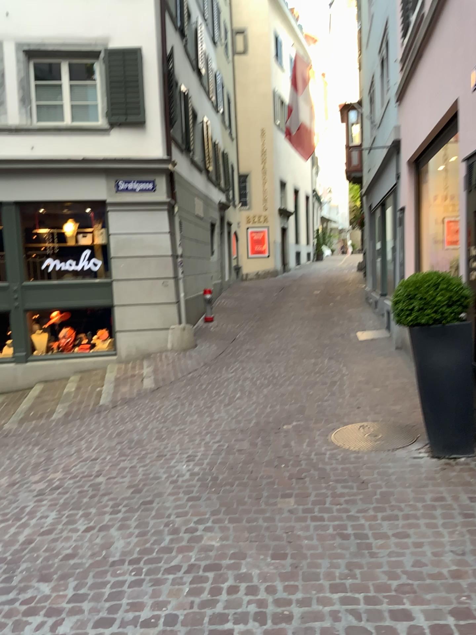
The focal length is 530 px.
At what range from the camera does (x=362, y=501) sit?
3201 millimetres

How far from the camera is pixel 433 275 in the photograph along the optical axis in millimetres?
3939

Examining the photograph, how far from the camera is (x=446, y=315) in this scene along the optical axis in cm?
368

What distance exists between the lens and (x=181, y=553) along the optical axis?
280cm

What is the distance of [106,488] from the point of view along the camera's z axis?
3.85 m

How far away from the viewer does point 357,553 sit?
2.63m

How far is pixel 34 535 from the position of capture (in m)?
3.22

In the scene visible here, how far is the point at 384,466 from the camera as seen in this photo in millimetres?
3691

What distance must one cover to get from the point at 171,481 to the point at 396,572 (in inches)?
72.9

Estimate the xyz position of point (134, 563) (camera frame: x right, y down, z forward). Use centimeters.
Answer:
(-54, 132, 276)

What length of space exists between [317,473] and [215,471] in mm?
761

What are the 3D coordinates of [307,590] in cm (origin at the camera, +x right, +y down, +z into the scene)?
(32, 126, 237)

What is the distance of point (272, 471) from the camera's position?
3.80 m

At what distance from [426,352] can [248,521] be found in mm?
1744

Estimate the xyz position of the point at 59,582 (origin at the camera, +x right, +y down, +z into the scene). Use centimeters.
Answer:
(-89, 137, 265)

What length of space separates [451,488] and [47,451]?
141 inches
